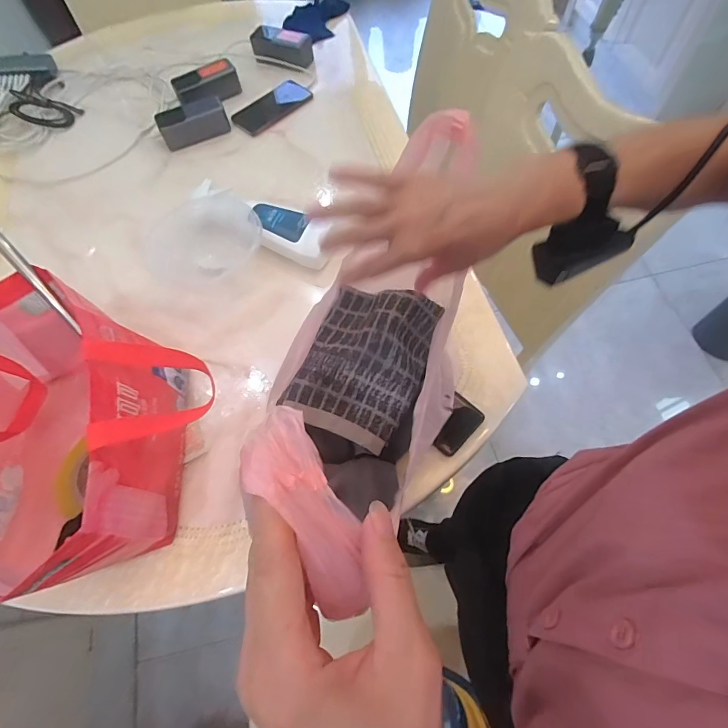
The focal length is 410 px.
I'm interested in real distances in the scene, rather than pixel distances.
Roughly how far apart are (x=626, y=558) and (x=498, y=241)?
0.208 meters

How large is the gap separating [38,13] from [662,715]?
2327mm

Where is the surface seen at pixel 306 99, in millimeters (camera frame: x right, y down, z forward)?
(-123, -566, 886)

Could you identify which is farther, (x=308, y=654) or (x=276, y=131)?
(x=276, y=131)

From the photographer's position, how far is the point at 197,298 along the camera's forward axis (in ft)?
2.149

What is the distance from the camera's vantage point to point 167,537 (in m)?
0.500

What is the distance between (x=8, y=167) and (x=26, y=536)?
2.529 feet

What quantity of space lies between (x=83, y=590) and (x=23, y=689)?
0.780 metres

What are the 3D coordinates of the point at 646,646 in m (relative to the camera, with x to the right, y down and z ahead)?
(0.120, 0.121, 0.176)

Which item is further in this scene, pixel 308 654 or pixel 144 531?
pixel 144 531

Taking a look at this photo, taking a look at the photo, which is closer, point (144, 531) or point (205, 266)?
point (144, 531)

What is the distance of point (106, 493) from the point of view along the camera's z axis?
15.18 inches

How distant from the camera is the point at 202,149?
2.760 feet

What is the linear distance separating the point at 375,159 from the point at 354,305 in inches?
16.33

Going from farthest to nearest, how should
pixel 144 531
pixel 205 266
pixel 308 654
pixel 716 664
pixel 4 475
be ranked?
1. pixel 205 266
2. pixel 4 475
3. pixel 144 531
4. pixel 716 664
5. pixel 308 654

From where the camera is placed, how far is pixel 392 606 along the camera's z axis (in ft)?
0.501

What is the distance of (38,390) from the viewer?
1.732 feet

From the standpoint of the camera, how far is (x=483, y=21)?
829 millimetres

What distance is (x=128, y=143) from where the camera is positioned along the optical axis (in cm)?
86.7

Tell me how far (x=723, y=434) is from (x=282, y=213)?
64.2 cm

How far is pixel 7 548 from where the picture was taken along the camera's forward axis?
48.0 cm

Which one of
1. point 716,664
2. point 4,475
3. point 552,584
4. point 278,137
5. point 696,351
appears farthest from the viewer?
point 696,351

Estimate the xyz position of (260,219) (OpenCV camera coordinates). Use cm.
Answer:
(-16.8, -23.3, 66.9)
